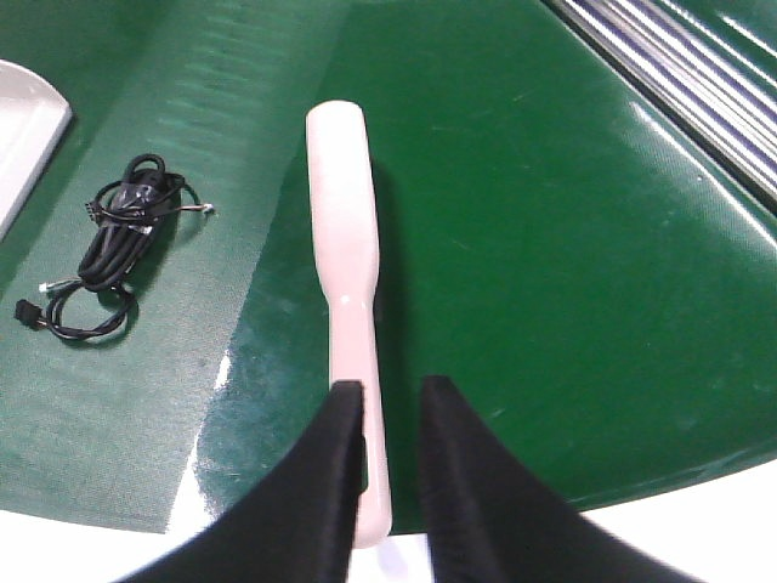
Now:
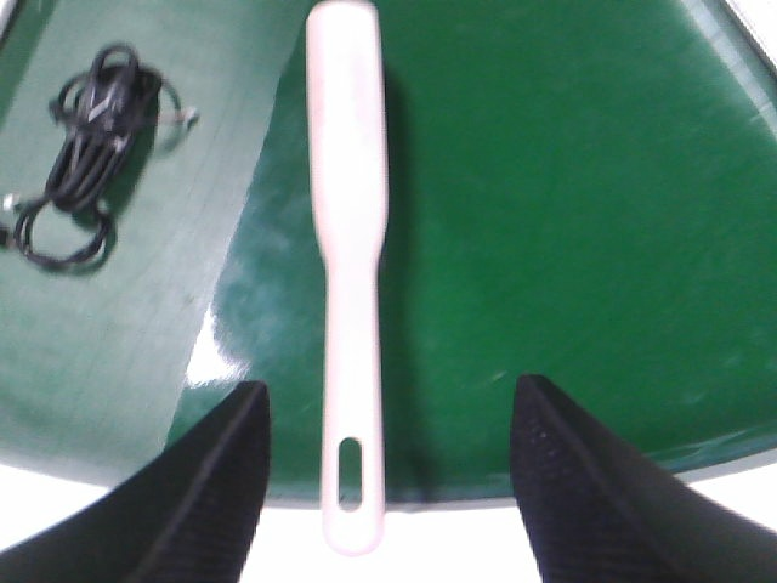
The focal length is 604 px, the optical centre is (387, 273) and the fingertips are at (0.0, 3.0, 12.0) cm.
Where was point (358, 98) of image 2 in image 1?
[351, 169]
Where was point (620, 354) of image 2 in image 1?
[611, 384]
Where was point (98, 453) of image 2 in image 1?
[112, 510]
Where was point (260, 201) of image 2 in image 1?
[268, 273]
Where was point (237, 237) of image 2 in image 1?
[247, 305]
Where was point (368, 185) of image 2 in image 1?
[361, 233]
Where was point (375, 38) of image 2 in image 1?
[363, 126]
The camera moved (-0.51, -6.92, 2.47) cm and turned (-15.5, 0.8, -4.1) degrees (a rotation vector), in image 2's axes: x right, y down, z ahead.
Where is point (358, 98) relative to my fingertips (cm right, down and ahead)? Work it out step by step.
Same point in image 1: (351, 169)
Lens distortion: small
With the camera's turn undone = (351, 169) rotated by (15.5, -0.8, 4.1) degrees = (353, -15)
Disparity in y = -15 - 98 = -113 px
Pixels from centre = -15 - 273 = -288 px
Depth = (focal length · move down - pixels from centre · move ahead) / disparity = (604 · (-6.92) - (-288) · 2.47) / (-113) = (-4179.68 - (-711.36)) / (-113) = -3468.32 / (-113) = 30.7 cm
Right of the camera = (x - centre x) · depth / focal length = (358 - 387) · 30.7 / 604 = -1.5 cm
Down from the camera = (y - centre y) · depth / focal length = (98 - 273) · 30.7 / 604 = -8.9 cm
From the fingertips = (right, down, depth) - fingertips = (-1.5, -8.9, 30.7) - (0.0, 3.0, 12.0) = (-1.5, -11.9, 18.7) cm
Between the fingers? no
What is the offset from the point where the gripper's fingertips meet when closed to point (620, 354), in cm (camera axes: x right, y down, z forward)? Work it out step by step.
Same point in image 1: (611, 384)
Lens distortion: small
With the camera's turn undone = (611, 384) rotated by (15.5, -0.8, 4.1) degrees = (595, 234)
Disparity in y = 234 - 354 = -120 px
Pixels from centre = 234 - 273 = -39 px
Depth = (focal length · move down - pixels from centre · move ahead) / disparity = (604 · (-6.92) - (-39) · 2.47) / (-120) = (-4179.68 - (-96.33)) / (-120) = -4083.35 / (-120) = 34.0 cm
Right of the camera = (x - centre x) · depth / focal length = (620 - 387) · 34.0 / 604 = 13.1 cm
Down from the camera = (y - centre y) · depth / focal length = (354 - 273) · 34.0 / 604 = 4.6 cm
From the fingertips = (right, down, depth) - fingertips = (13.1, 4.6, 34.0) - (0.0, 3.0, 12.0) = (13.1, 1.6, 22.0) cm
Between the fingers? no
